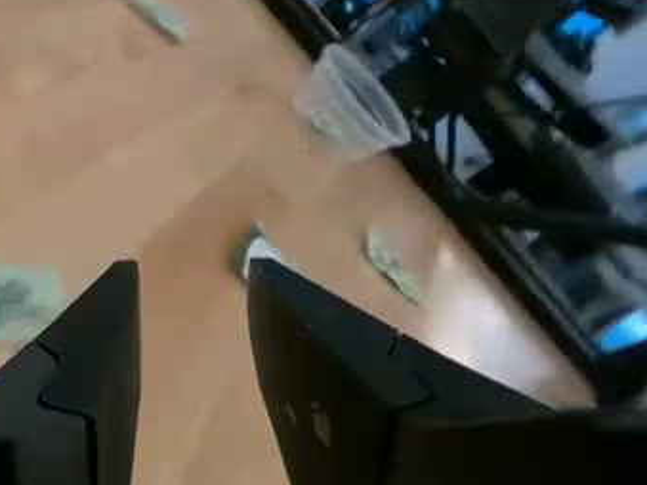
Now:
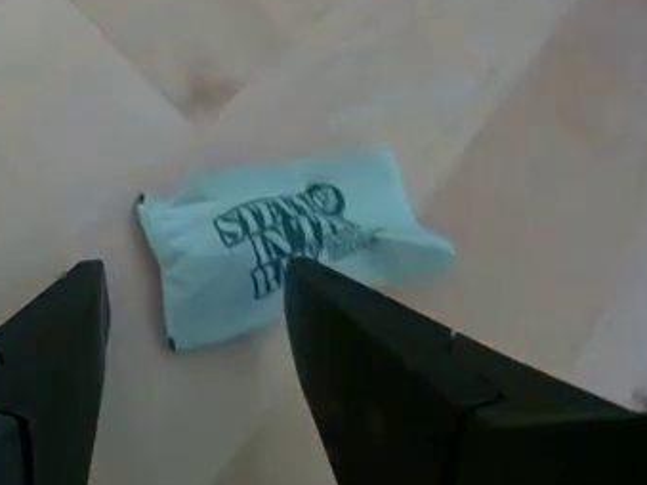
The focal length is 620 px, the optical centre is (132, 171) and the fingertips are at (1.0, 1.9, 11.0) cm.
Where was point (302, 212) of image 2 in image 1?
[2, 294]
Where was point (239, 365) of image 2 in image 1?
out of view
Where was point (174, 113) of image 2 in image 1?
out of view
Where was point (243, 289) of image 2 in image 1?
out of view
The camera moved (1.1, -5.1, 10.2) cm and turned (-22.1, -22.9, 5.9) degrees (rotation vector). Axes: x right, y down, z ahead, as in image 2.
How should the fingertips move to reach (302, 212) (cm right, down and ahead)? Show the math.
Same point in image 1: (2, 294)
Lens distortion: small
Without the rotation = (2, 294) rotated by (22.1, 22.9, -5.9) degrees = (257, 49)
Disparity in y = 49 − 212 = -163 px
Pixels from centre = 49 − 171 = -122 px
Depth = (focal length × move down − pixels from centre × move ahead) / disparity = (620 × (-5.1) − (-122) × 10.2) / (-163) = (-3162 − (-1244.4)) / (-163) = -1917.6 / (-163) = 11.8 cm
Right of the camera = (x − centre x) × depth / focal length = (302 − 132) × 11.8 / 620 = 3.2 cm
Down from the camera = (y − centre y) × depth / focal length = (212 − 171) × 11.8 / 620 = 0.8 cm
From the fingertips = (right, down, depth) − fingertips = (3.2, 0.8, 11.8) − (1.0, 1.9, 11.0) = (2.2, -1.1, 0.8) cm
If I closed now, would that point be between the fingertips? maybe
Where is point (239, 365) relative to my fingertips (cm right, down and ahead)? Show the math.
Same point in image 1: out of view, so can't triangulate
Depth ≈ 10.9 cm
Right of the camera = (x − centre x) × depth / focal length = (239 − 132) × 10.9 / 620 = 1.9 cm
Down from the camera = (y − centre y) × depth / focal length = (365 − 171) × 10.9 / 620 = 3.4 cm
From the fingertips = (right, down, depth) − fingertips = (1.9, 3.4, 10.9) − (1.0, 1.9, 11.0) = (0.9, 1.5, -0.1) cm
If I closed now, would that point be between the fingertips? maybe
